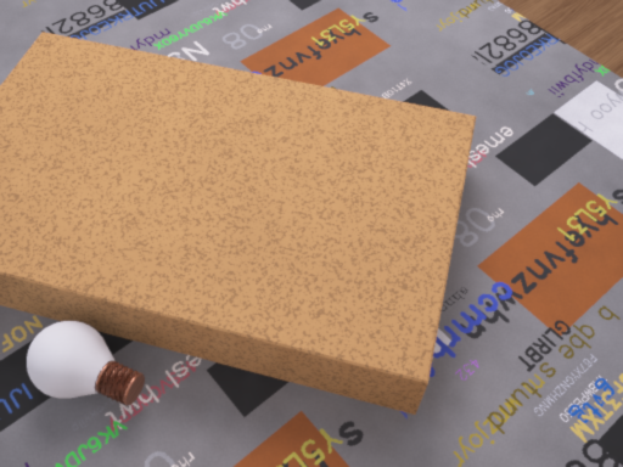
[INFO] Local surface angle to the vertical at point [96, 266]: 90°
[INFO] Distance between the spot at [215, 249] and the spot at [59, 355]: 2.9 inches
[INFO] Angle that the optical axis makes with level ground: 56°
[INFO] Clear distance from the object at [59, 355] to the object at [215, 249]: 0.2 inches
